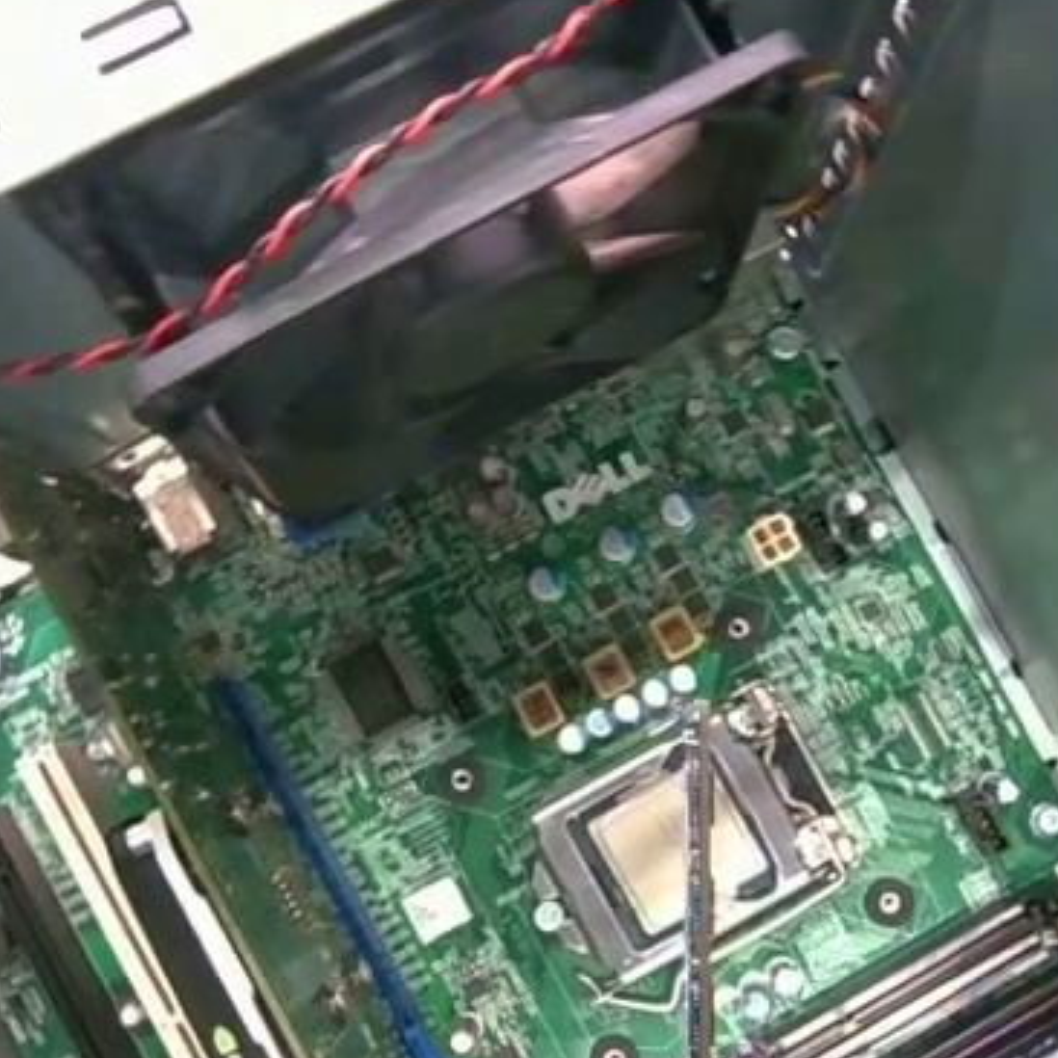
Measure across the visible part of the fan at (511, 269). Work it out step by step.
Actual size ≈ 9.5 cm
Edges: (190, 450), (787, 115)
Size in the image = √((787 - 190)² + (450 - 115)²) = 685 px
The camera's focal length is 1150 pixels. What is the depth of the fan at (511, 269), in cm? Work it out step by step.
Distance = focal length · actual size / size in the image = 1150 · 9.5 / 685 = 15.9 cm
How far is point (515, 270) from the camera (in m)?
0.162
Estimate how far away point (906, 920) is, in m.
0.275
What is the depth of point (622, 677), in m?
0.267
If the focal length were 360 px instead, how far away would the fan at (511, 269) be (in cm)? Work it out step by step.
Distance = focal length · actual size / size in the image = 360 · 9.5 / 685 = 5.0 cm
